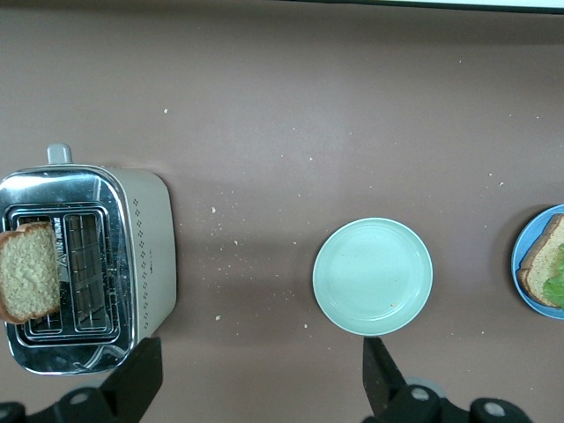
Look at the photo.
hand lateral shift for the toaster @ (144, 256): left: 6.6 inches
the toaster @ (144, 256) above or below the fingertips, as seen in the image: above
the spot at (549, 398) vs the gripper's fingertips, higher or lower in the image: lower
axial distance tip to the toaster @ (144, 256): 10.5 inches
